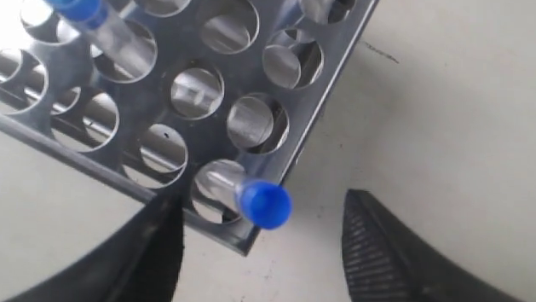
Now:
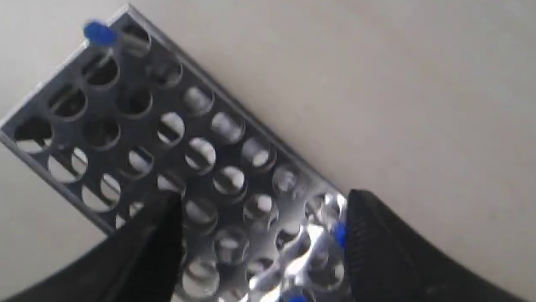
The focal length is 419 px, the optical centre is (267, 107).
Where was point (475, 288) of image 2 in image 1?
on the gripper
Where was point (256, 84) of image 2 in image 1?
out of view
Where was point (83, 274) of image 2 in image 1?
on the gripper
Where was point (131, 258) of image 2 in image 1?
on the gripper
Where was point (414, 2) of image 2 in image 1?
out of view
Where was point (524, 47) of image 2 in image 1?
out of view
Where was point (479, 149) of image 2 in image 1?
out of view
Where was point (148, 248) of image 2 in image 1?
on the gripper
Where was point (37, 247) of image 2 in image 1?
out of view
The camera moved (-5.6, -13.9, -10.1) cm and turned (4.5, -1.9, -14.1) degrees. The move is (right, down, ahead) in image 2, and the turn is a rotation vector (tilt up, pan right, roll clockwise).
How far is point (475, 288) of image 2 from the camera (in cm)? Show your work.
Match in image 1: it moves with the camera, so can't triangulate
Estimated depth ≈ 7.2 cm
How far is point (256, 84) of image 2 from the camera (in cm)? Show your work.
Match in image 1: out of view, so can't triangulate
Estimated depth ≈ 34.5 cm
